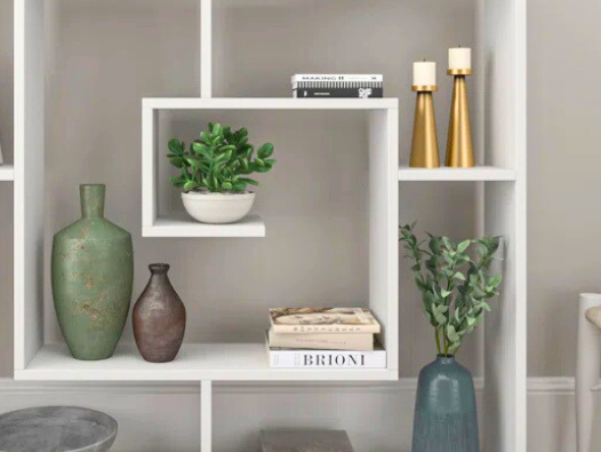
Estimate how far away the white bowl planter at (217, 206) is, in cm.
194.0
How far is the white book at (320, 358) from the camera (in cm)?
193.2
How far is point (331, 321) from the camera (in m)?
1.99
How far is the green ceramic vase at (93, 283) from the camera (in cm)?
200.8
